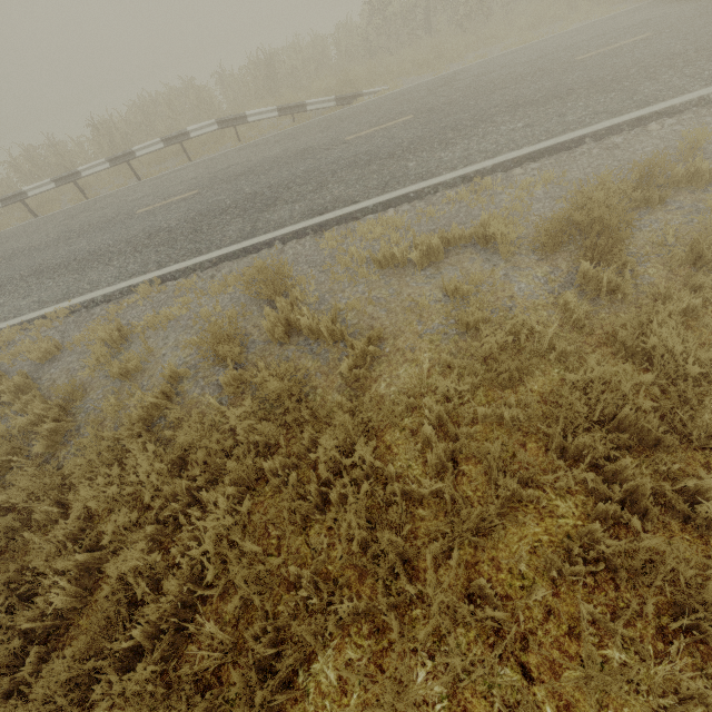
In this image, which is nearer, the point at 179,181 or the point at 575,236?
the point at 575,236

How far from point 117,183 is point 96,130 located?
3.75 m

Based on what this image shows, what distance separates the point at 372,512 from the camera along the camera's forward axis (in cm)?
325

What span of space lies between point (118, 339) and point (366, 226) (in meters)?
4.44

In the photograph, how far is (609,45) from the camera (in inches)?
343

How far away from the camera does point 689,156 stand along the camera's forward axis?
516 centimetres

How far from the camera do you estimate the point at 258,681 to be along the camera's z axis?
2.43m

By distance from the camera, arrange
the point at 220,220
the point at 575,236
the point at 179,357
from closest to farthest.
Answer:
the point at 575,236, the point at 179,357, the point at 220,220

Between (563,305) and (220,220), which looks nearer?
(563,305)

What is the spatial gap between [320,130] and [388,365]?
29.7 feet

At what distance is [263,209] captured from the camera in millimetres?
7551

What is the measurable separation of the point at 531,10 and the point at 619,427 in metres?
18.3

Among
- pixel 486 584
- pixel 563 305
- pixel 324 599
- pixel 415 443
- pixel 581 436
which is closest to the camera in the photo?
pixel 486 584

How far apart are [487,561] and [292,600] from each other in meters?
1.56

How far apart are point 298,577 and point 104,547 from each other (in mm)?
2273

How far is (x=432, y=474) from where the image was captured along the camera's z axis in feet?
10.6

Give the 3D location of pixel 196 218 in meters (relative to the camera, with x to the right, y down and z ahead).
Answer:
(-3.65, -3.14, 8.13)

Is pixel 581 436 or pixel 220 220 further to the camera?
pixel 220 220

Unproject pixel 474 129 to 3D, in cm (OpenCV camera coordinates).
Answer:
(248, -474, 746)

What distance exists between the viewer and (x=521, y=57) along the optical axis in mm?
10078

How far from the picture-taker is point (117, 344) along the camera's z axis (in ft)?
19.1

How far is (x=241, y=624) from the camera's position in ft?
9.58

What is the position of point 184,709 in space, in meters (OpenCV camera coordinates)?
(-1.12, 2.29, 2.31)
